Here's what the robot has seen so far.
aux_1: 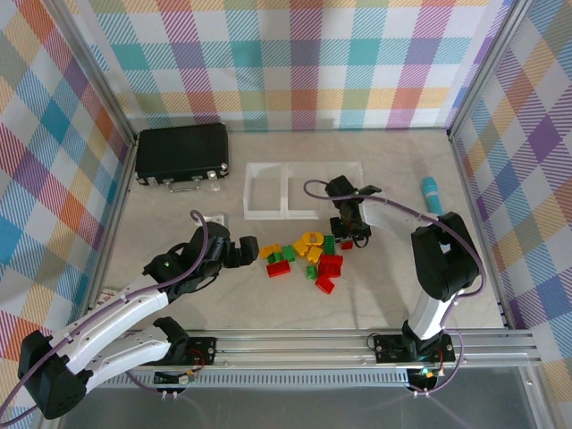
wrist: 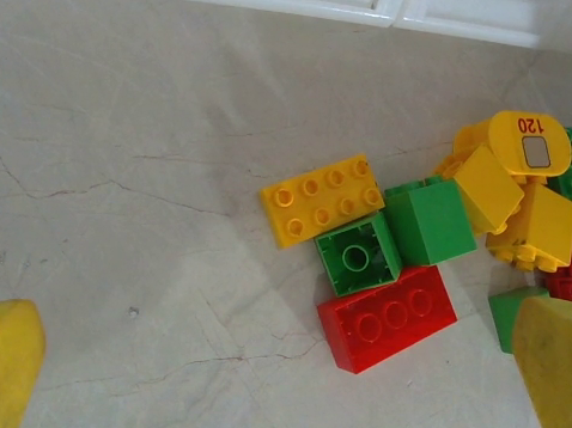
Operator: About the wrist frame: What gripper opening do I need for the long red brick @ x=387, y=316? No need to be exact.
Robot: Around 3 centimetres.
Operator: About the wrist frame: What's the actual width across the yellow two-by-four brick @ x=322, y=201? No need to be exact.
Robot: Around 3 centimetres.
